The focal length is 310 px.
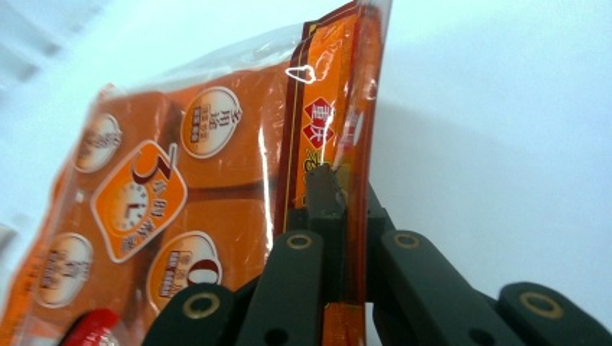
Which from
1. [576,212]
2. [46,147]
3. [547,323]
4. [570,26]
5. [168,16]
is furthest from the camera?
[168,16]

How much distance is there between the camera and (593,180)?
0.145m

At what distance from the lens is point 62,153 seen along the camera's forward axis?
0.215 metres

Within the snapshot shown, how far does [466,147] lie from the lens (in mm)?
162

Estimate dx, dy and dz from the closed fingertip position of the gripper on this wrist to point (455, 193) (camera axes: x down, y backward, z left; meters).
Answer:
(0.002, -0.042, -0.065)

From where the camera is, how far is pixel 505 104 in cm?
16.8

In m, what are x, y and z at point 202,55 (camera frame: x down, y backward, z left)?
(-0.086, -0.228, 0.074)

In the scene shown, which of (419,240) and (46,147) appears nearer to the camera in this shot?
(419,240)

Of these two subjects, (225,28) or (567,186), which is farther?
(225,28)

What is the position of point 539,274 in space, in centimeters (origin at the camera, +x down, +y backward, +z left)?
(4.4, -13.4, -10.1)

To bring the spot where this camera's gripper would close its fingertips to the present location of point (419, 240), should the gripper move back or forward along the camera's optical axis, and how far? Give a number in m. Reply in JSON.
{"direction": "back", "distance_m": 0.039}

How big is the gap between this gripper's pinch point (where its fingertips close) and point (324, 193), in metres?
0.021

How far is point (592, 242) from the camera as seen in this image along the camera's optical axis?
135 mm

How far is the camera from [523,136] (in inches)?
6.28

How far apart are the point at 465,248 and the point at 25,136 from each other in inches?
11.76

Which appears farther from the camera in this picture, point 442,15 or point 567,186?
point 442,15

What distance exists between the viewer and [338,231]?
8.0 centimetres

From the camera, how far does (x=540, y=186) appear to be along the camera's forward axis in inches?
5.84

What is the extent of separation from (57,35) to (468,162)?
0.328m

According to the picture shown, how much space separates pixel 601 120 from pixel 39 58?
0.388 metres

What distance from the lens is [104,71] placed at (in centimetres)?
24.1

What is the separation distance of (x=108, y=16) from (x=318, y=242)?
301 mm

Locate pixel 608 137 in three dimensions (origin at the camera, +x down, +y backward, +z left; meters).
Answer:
(-0.018, -0.151, -0.148)

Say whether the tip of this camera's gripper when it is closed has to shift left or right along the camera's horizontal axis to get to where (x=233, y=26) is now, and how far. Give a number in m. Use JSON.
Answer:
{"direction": "left", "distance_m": 0.063}

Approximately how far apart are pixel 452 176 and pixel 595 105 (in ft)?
0.270

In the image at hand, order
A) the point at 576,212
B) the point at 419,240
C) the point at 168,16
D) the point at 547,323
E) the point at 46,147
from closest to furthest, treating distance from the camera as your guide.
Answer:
the point at 547,323 < the point at 419,240 < the point at 576,212 < the point at 46,147 < the point at 168,16

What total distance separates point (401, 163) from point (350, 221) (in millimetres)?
94
